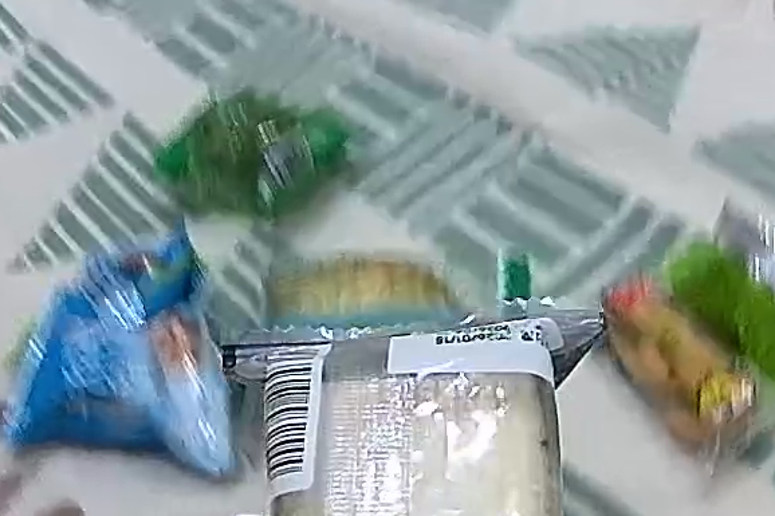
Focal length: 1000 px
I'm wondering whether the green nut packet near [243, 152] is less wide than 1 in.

no

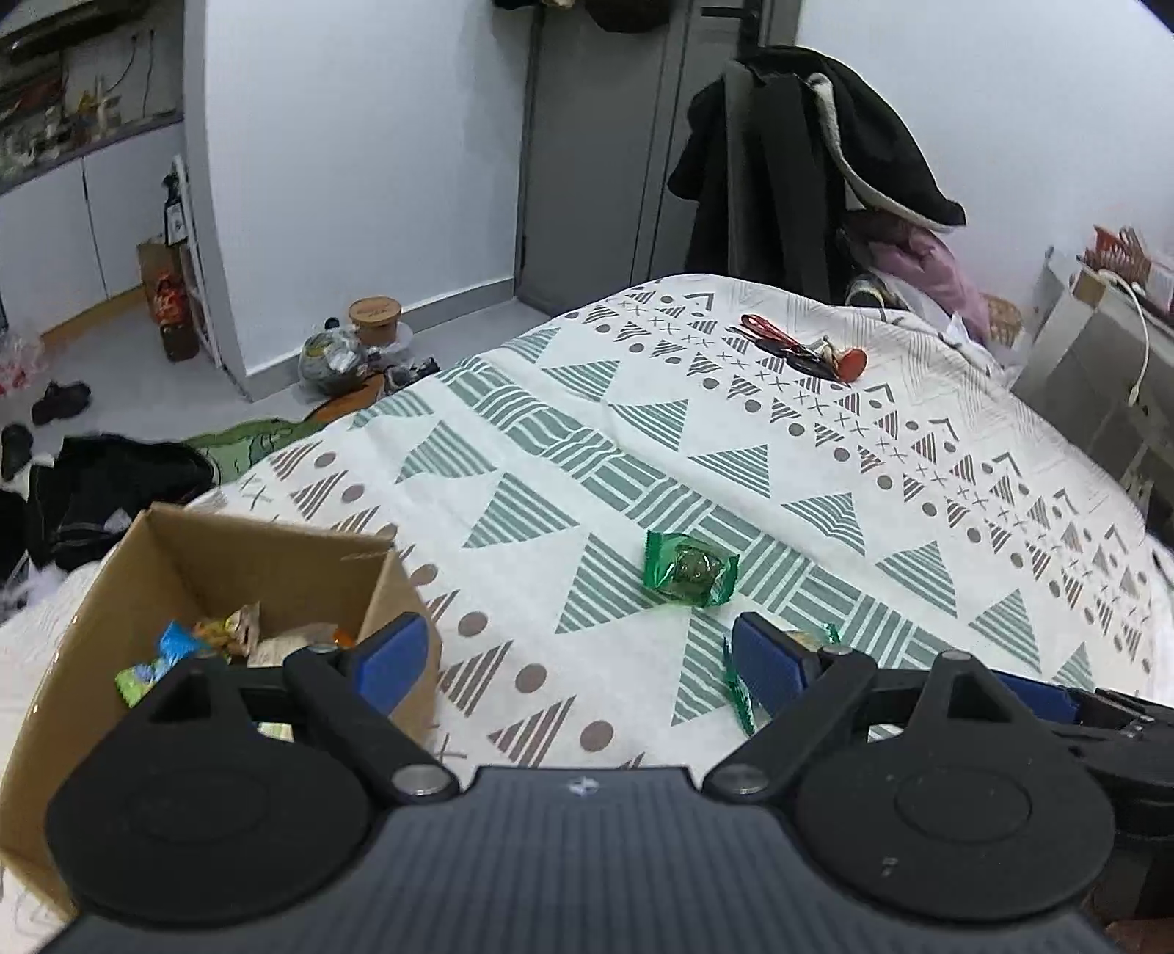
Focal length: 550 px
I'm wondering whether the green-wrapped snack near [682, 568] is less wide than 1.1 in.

no

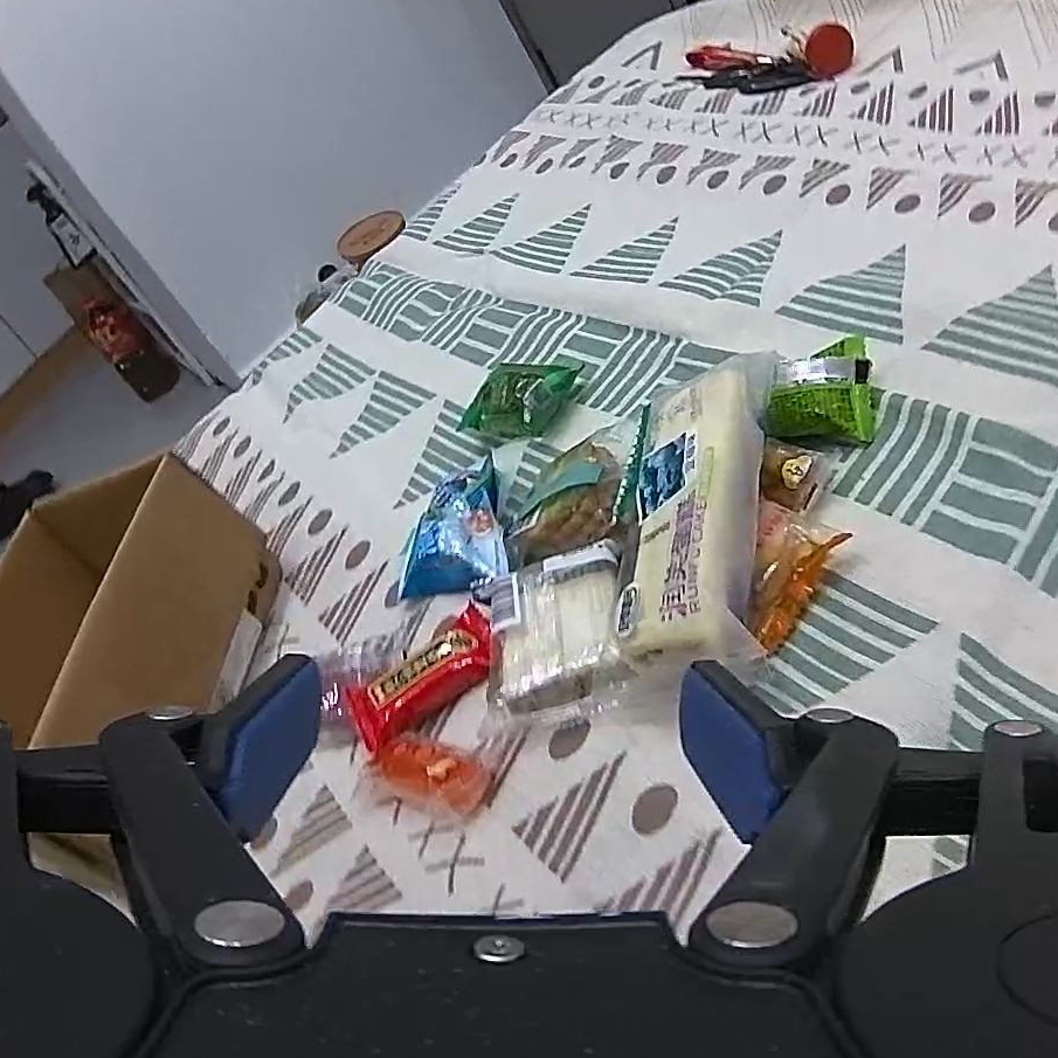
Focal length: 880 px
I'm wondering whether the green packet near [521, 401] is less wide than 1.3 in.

no

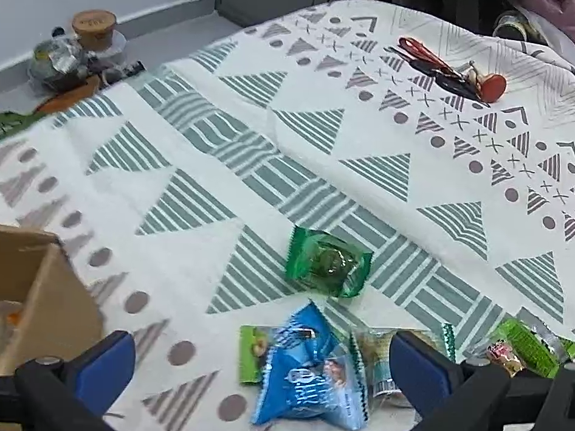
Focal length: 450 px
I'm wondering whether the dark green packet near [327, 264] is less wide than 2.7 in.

yes

